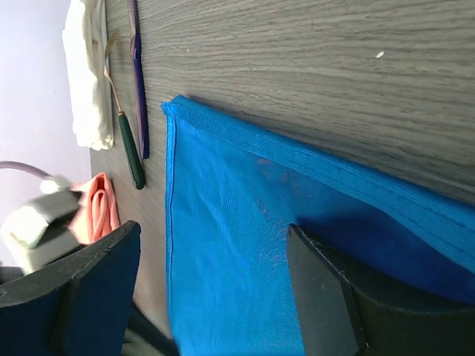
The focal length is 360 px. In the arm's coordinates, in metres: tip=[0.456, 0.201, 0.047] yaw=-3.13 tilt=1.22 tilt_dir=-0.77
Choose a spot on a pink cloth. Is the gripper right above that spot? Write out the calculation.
Pink cloth: at (95, 220)
Going straight down, the gripper lands at: (271, 223)
Error right in the image ≈ -0.404 m
Error up in the image ≈ -0.089 m
Image right, in the arm's axes = (cos(yaw), sin(yaw)) = (cos(-3.13), sin(-3.13)) = (-1.000, -0.012)
Image up, in the arm's axes = (-sin(yaw), cos(yaw)) = (0.012, -1.000)
Move = error right × image right + error up × image up = -0.404 × (-1.000, -0.012) + (-0.089) × (0.012, -1.000) = (0.403, 0.094) m
Target = tip + move = (0.456, 0.201) + (0.403, 0.094) = (0.859, 0.295) m
Distance to move = √(0.403² + 0.094²) = 0.414 m
Lined up (within 0.02 m)? 0.414 ≥ 0.02, so no
